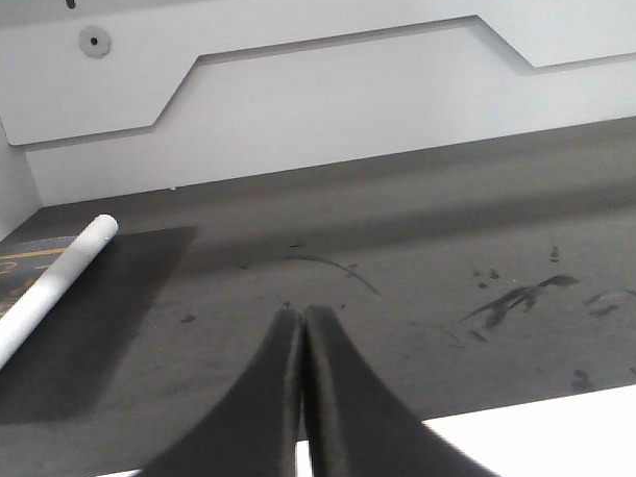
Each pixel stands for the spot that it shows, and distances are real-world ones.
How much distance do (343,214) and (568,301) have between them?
351 mm

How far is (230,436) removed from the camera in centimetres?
7.0

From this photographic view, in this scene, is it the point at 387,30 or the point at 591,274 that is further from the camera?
the point at 387,30

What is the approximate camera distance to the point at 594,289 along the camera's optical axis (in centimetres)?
49.9

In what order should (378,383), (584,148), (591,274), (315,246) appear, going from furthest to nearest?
(584,148)
(315,246)
(591,274)
(378,383)

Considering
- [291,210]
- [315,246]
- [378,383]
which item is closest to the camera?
[378,383]

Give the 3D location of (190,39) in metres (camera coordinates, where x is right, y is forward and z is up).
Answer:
(-0.225, 0.888, 0.352)

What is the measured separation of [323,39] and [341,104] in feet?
0.41

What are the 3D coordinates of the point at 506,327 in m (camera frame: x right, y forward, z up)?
(0.164, 0.461, -0.077)

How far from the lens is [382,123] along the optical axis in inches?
39.74

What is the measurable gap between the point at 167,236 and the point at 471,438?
0.56 m

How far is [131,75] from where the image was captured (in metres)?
0.90

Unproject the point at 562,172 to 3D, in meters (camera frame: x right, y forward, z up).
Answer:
(0.378, 0.810, 0.103)

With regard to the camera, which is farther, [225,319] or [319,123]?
[319,123]

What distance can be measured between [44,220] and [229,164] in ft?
1.16

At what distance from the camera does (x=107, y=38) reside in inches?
34.26

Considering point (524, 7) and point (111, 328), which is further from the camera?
point (524, 7)

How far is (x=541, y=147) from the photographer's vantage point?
0.95m

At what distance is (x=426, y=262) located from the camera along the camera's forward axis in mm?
589

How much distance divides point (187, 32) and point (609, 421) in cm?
83.5

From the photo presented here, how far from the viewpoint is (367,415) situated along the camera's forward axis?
2.97 inches

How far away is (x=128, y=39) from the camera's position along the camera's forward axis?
876mm

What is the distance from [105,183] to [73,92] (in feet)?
0.61
